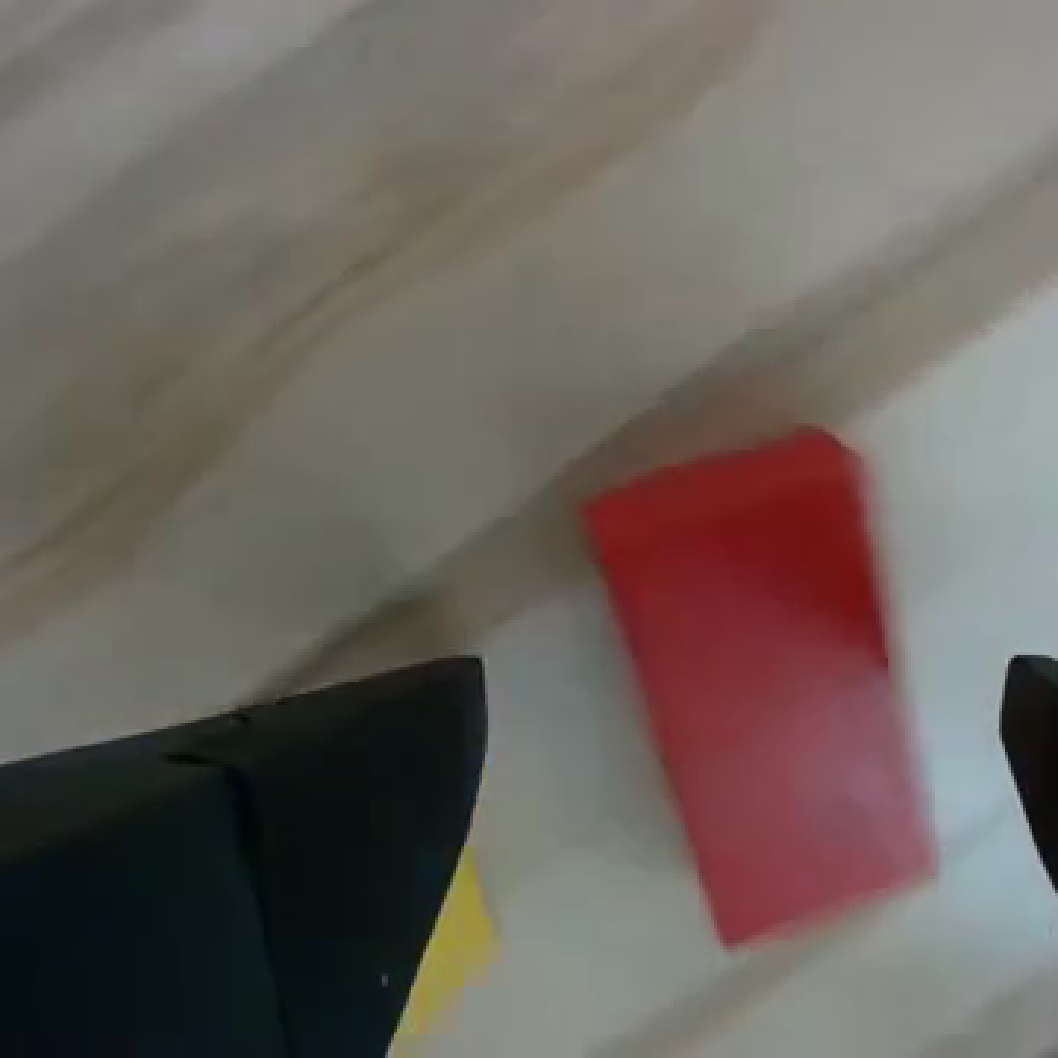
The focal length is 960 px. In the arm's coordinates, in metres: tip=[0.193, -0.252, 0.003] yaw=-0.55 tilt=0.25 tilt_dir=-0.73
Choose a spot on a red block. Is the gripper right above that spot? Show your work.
Red block: pixel (768, 683)
Where the gripper would land: (733, 677)
Gap right in the image: about 0.005 m
Gap up in the image: about -0.002 m
Image right, in the arm's axes = (cos(yaw), sin(yaw)) = (cos(-0.55), sin(-0.55)) = (0.853, -0.523)
Image up, in the arm's axes = (-sin(yaw), cos(yaw)) = (0.523, 0.853)
Move = gap right * image right + gap up * image up = 0.005 * (0.853, -0.523) + (-0.002) * (0.523, 0.853) = (0.003, -0.004) m
Target = tip + move = (0.193, -0.252) + (0.003, -0.004) = (0.196, -0.256) m
Distance to move = sqrt(0.003^2 + (-0.004)^2) = 0.005 m
Lined up (within 0.02 m)? 0.005 < 0.02, so yes
